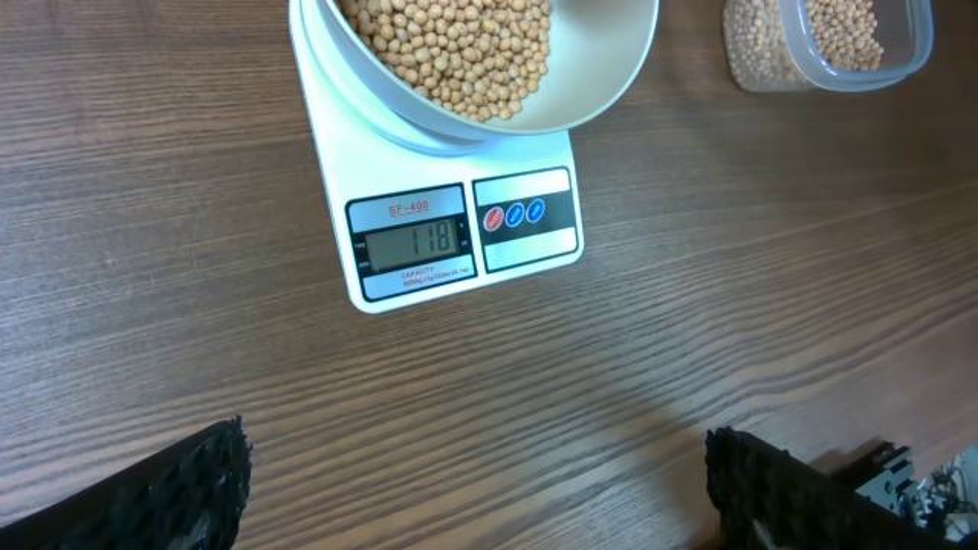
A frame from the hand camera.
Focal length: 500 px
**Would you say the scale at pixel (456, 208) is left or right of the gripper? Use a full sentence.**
Aligning the TCP with the scale at pixel (456, 208) requires a shift to the left.

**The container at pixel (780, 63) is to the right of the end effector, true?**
yep

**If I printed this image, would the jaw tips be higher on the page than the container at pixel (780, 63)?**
Nope.

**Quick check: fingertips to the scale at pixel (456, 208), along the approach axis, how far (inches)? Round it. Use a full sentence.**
Along the gripper's pointing direction, the scale at pixel (456, 208) lies ahead of the fingertips by 8 in.

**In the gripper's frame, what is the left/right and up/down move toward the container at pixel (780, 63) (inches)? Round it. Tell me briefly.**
Go 8 in to the right and 2 in up.

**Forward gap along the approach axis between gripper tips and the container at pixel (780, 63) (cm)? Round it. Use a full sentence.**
The forward offset of the container at pixel (780, 63) from the gripper's fingertips along the gripper's pointing direction is 32 cm.

